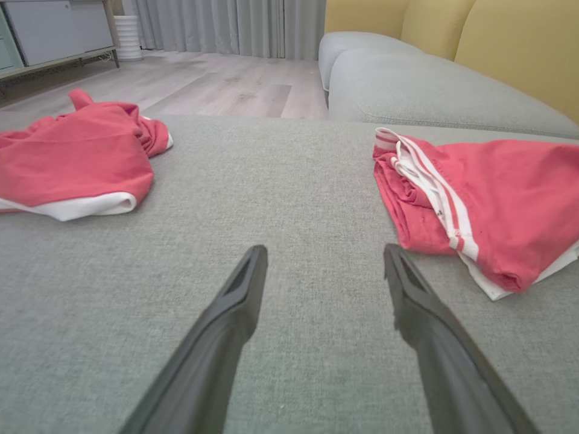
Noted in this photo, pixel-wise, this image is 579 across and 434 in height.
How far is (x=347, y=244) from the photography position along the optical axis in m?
0.20

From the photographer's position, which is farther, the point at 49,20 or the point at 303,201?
the point at 49,20

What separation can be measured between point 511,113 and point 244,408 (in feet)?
2.47

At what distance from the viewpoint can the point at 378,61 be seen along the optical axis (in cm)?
99.3

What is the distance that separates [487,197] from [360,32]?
8.500ft

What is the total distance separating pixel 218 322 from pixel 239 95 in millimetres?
2094

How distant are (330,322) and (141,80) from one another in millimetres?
2564

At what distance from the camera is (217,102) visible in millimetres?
1846

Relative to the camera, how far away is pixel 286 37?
3285mm

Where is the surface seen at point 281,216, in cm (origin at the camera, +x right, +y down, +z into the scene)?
(-0.5, 0.0, 22.0)

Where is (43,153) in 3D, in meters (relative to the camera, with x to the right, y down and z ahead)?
(-0.181, -0.047, 0.236)

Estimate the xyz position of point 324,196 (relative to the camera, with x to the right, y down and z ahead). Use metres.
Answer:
(0.029, -0.016, 0.239)

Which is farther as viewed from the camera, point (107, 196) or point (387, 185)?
point (387, 185)

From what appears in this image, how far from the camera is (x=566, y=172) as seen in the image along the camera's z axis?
0.669 feet

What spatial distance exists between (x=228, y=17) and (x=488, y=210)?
3.81m

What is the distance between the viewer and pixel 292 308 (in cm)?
16.1

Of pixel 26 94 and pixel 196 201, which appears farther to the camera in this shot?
pixel 26 94

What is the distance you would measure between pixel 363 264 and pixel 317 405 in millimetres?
85

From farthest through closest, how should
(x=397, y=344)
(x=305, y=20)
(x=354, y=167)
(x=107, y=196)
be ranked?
1. (x=305, y=20)
2. (x=354, y=167)
3. (x=107, y=196)
4. (x=397, y=344)

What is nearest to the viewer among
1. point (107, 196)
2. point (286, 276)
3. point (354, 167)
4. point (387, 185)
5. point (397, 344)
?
point (397, 344)

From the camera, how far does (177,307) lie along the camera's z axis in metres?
0.17

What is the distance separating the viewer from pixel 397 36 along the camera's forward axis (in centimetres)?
241.0

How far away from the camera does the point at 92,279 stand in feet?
0.60
